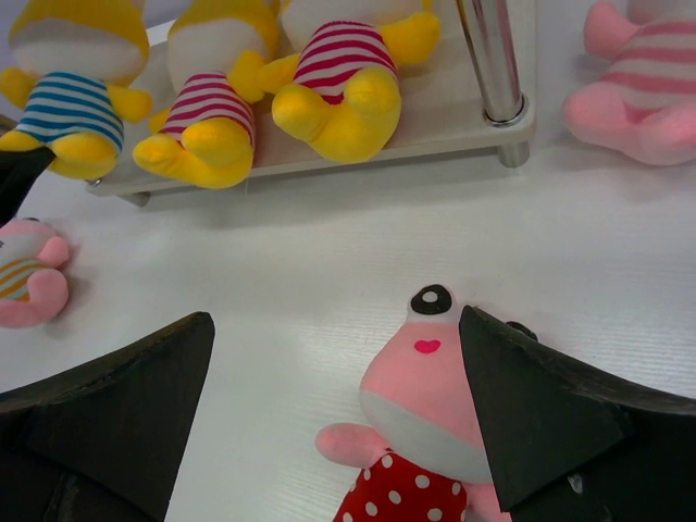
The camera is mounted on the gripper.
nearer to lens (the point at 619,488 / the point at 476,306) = The point at 619,488
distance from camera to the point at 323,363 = 376mm
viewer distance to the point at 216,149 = 328mm
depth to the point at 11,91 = 371mm
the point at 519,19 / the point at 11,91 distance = 426mm
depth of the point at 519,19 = 315mm
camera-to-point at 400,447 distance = 252mm
